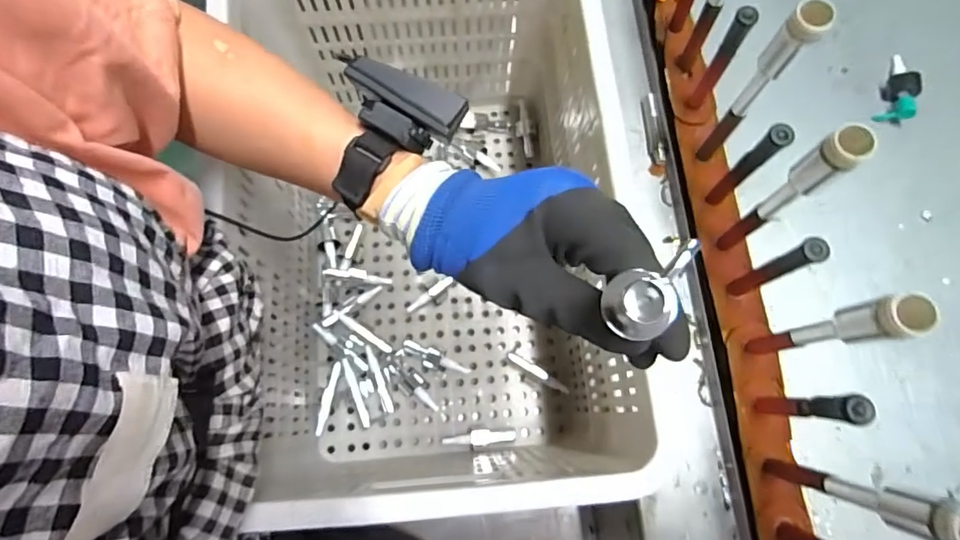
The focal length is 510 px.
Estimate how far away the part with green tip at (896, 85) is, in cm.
57.1
